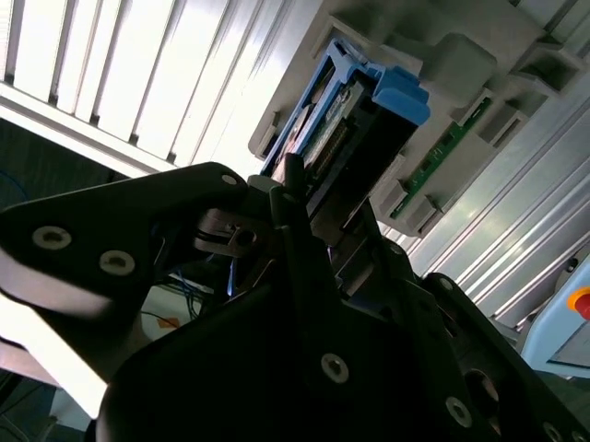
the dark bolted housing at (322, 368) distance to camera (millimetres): 65
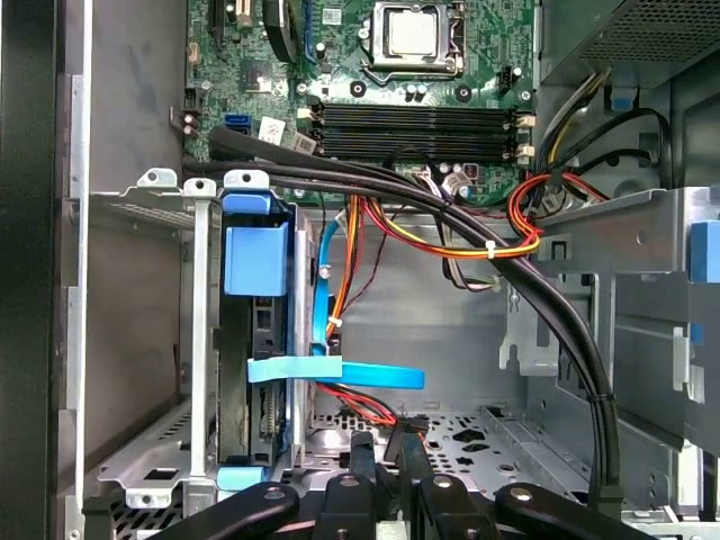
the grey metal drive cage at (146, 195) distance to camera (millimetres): 179
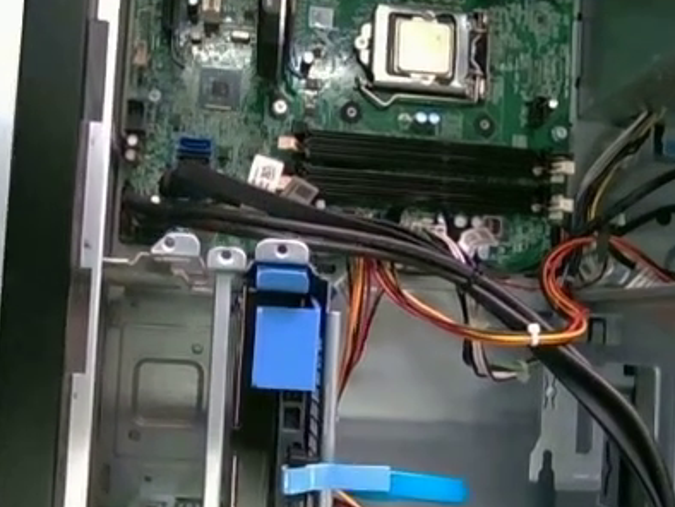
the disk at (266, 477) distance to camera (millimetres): 214
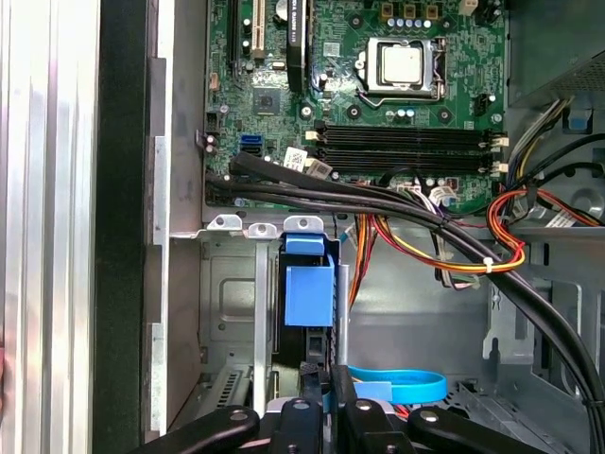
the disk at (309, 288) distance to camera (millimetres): 159
